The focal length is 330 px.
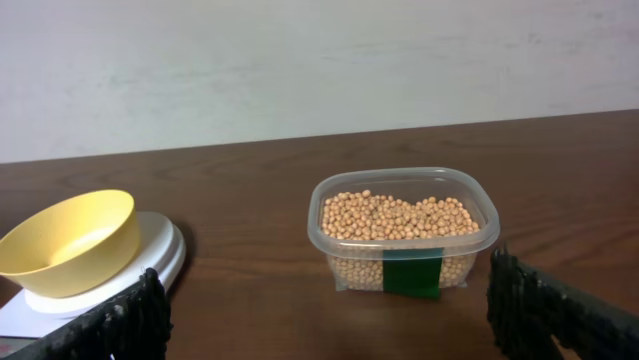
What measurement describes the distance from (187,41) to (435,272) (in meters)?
0.526

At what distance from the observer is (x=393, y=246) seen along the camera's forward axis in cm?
25.2

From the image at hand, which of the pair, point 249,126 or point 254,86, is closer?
point 254,86

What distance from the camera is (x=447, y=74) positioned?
54.6cm

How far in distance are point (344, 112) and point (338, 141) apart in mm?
56

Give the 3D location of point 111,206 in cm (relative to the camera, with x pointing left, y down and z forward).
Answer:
(22.0, 3.0, 34.5)

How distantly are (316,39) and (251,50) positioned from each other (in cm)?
11.2

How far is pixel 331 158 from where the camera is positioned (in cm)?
53.5

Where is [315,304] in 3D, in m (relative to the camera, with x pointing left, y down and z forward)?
(0.002, 0.115, 0.296)

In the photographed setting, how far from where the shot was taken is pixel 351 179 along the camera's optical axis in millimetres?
341

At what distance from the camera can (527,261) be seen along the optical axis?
1.001ft

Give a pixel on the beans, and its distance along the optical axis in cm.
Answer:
[399,214], 29.8 cm

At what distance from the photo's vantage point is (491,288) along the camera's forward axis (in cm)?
8.5

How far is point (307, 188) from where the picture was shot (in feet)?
1.525

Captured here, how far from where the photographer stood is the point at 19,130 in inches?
26.11

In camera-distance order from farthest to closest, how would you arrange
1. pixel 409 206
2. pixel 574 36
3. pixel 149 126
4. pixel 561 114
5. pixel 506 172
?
pixel 149 126 → pixel 561 114 → pixel 574 36 → pixel 506 172 → pixel 409 206

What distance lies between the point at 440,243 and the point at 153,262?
26.8 cm

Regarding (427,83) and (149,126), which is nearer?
(427,83)
